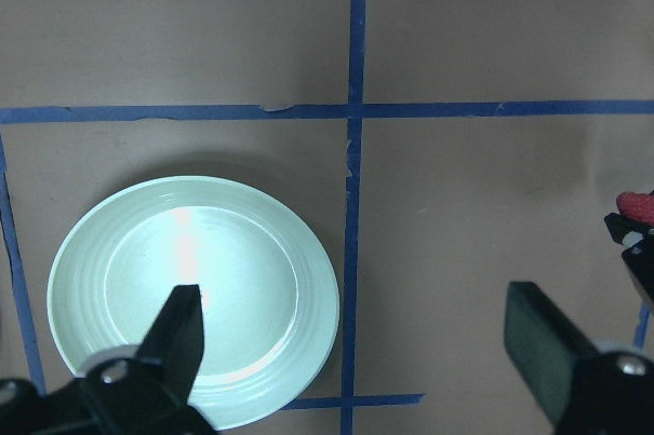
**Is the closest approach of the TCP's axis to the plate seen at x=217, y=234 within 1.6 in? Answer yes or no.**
No.

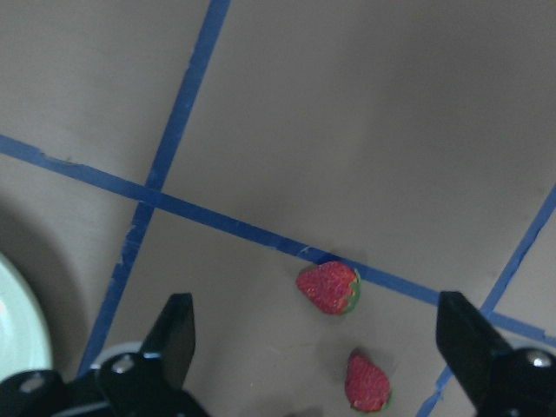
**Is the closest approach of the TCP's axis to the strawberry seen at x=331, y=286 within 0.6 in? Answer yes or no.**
No.

